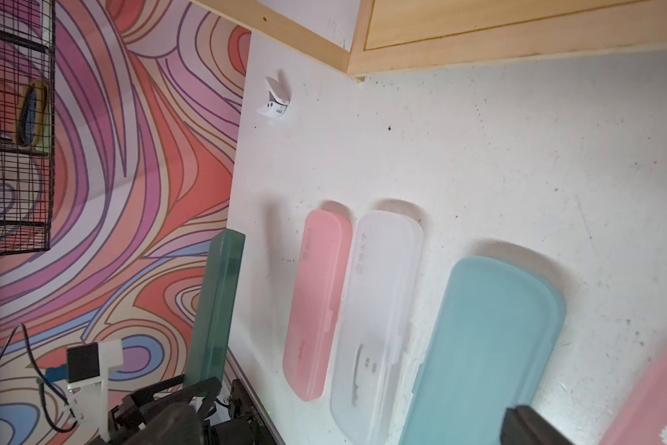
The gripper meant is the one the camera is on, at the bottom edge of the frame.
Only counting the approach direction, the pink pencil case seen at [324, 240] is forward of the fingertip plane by 26.6 centimetres.
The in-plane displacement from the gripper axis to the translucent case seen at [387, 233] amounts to 2.7 centimetres right and 3.4 centimetres down.
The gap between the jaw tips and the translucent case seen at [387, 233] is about 20.6 centimetres.
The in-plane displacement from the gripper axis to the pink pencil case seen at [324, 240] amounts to 3.8 centimetres left and 7.3 centimetres down.
